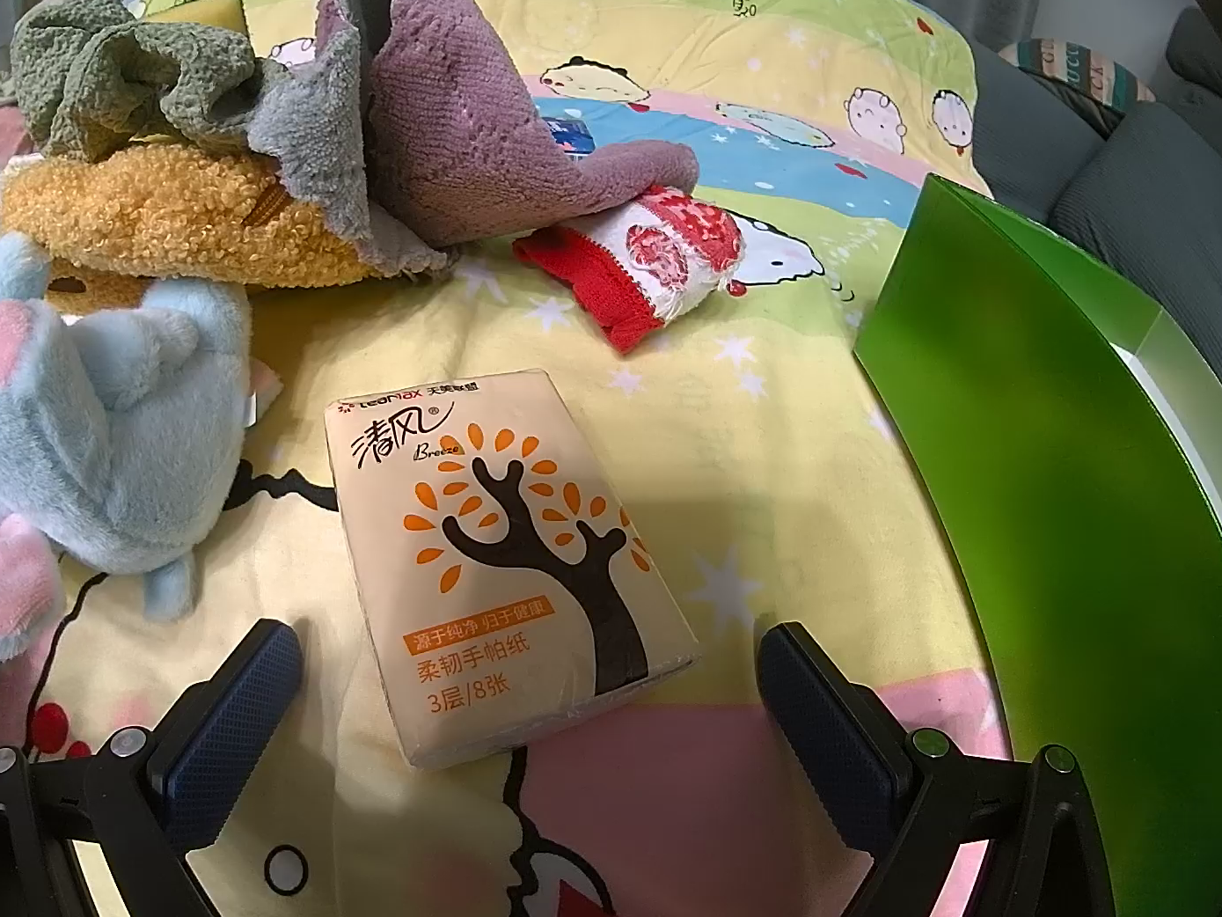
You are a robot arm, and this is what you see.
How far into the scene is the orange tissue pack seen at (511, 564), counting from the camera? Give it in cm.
9 centimetres
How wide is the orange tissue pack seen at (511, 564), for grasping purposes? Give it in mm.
50 millimetres
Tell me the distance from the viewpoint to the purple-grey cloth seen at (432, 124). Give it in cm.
11 centimetres
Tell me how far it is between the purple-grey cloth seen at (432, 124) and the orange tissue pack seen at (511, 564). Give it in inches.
4 inches
